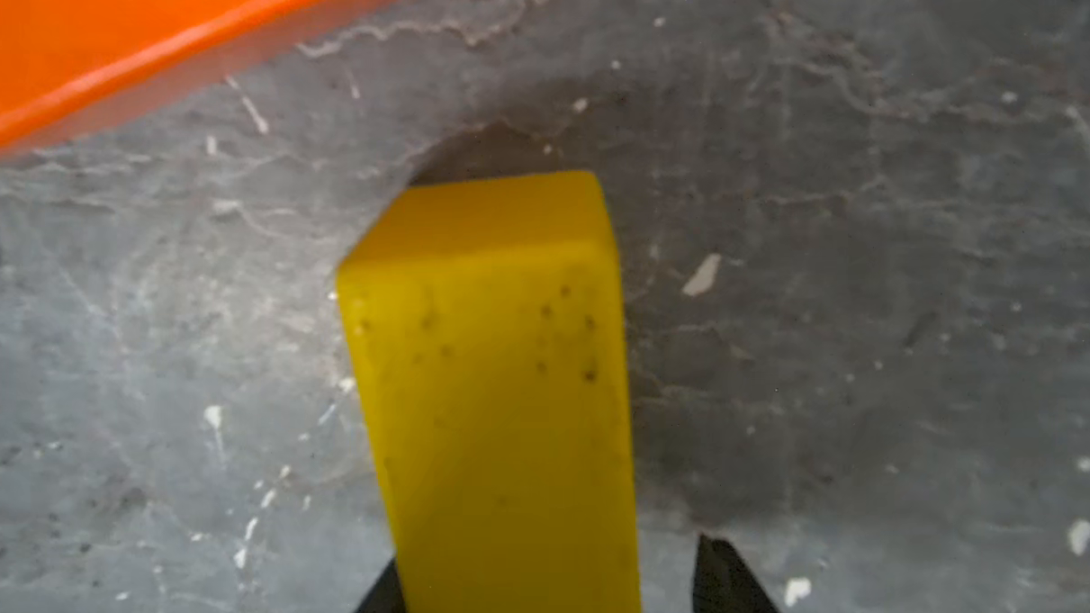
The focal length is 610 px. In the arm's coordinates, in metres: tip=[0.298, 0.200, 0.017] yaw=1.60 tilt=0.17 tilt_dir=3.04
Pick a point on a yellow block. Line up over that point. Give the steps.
Yellow block: at (526, 547)
Spot straight below the gripper: (583, 566)
Offset right in the picture ≈ -0.007 m
Offset up in the picture ≈ 0.022 m
Picture right, in the arm's axes = (cos(yaw), sin(yaw)) = (cos(1.60), sin(1.60)) = (-0.029, 1.000)
Picture up, in the arm's axes = (-sin(yaw), cos(yaw)) = (-1.000, -0.029)
Move = offset right × picture right + offset up × picture up = -0.007 × (-0.029, 1.000) + 0.022 × (-1.000, -0.029) = (-0.022, -0.008) m
Target = tip + move = (0.298, 0.200) + (-0.022, -0.008) = (0.276, 0.192) m
Length of the move = √((-0.022)² + (-0.008)²) = 0.023 m
Lined up before the move (within 0.02 m)? 0.023 ≥ 0.02, so no
